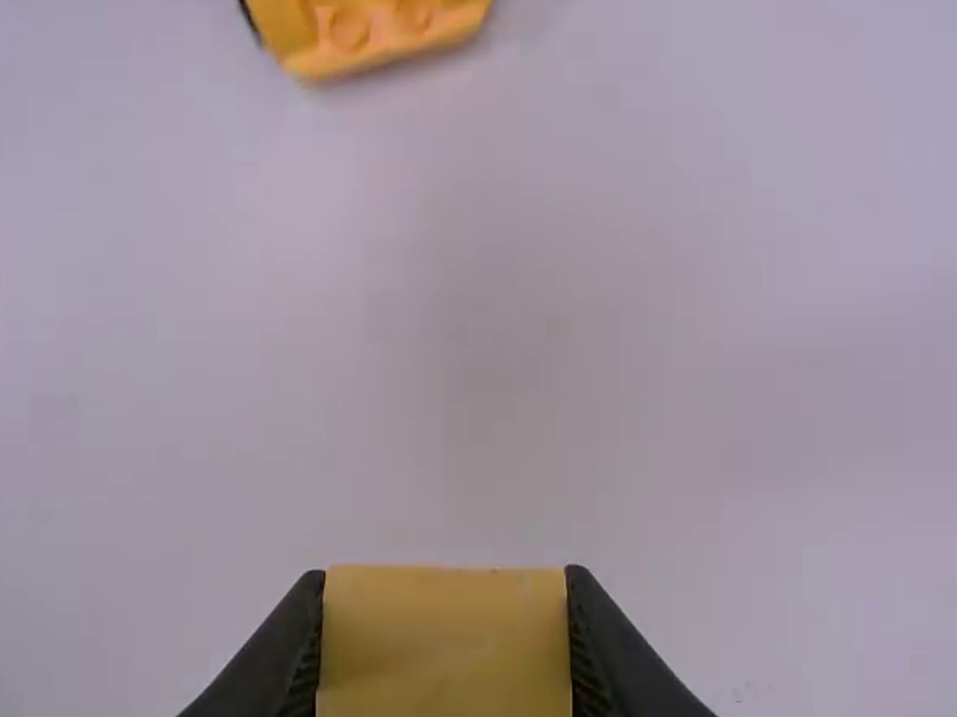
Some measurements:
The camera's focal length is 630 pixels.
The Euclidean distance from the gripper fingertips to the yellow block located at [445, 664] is 0.7 inches.
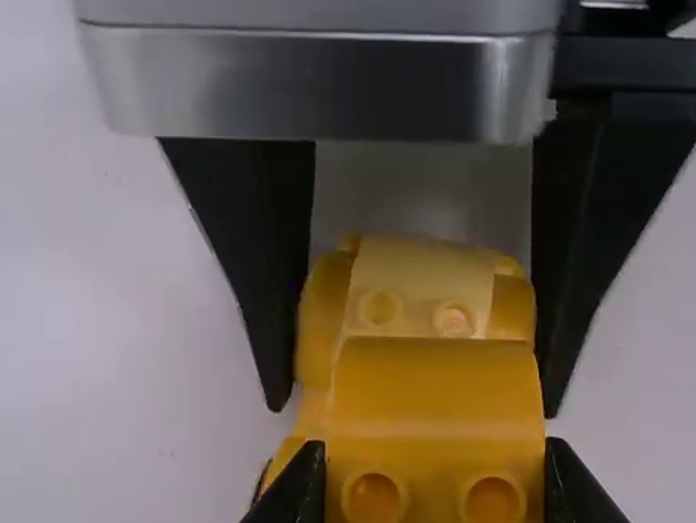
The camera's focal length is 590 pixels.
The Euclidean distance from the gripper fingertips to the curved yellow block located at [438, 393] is 0.6 inches.
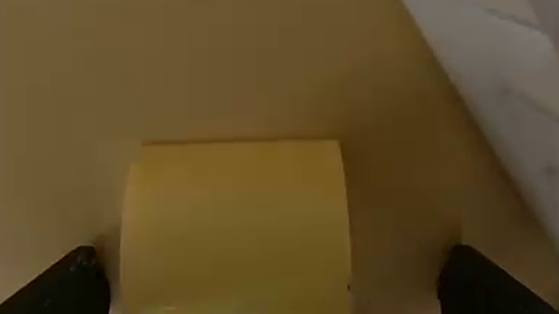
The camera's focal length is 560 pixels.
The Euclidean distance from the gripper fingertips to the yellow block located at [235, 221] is 0.9 inches.
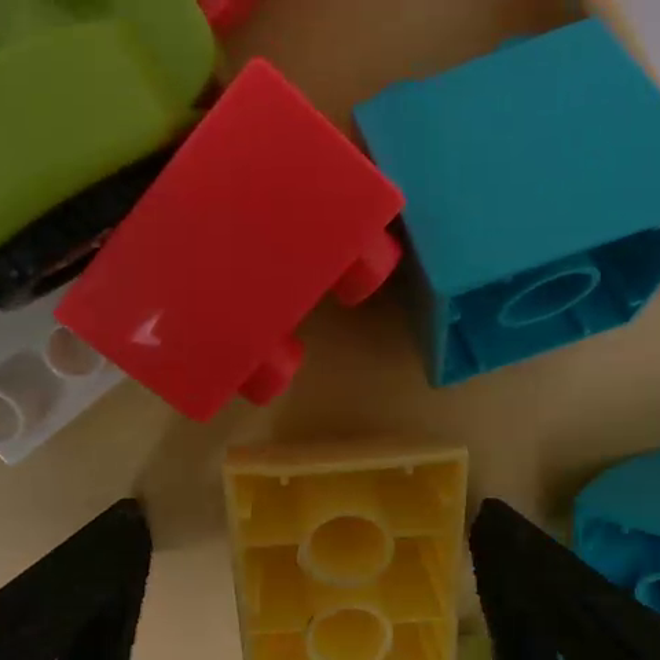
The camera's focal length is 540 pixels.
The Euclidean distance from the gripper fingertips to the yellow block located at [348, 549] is 0.7 inches.
